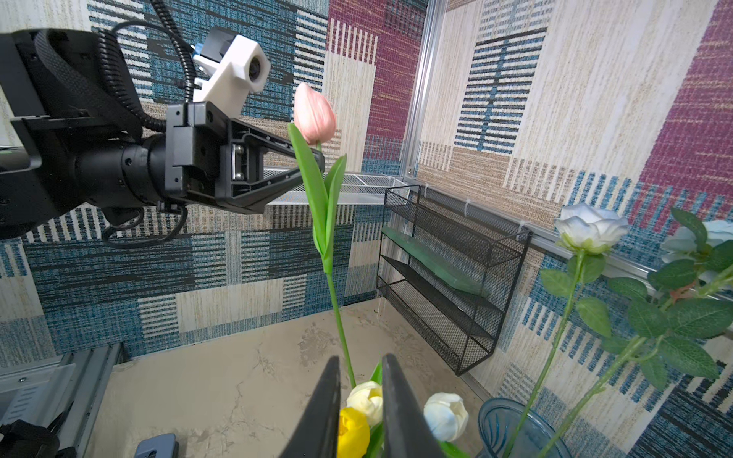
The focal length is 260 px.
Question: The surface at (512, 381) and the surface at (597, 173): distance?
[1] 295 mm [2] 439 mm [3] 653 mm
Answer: [2]

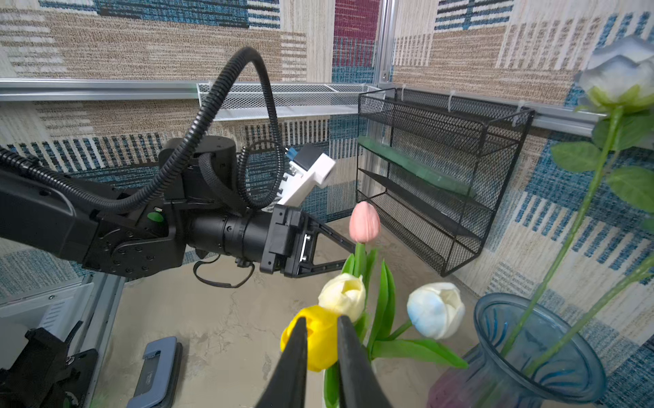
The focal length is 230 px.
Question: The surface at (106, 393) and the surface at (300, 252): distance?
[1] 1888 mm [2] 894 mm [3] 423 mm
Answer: [3]

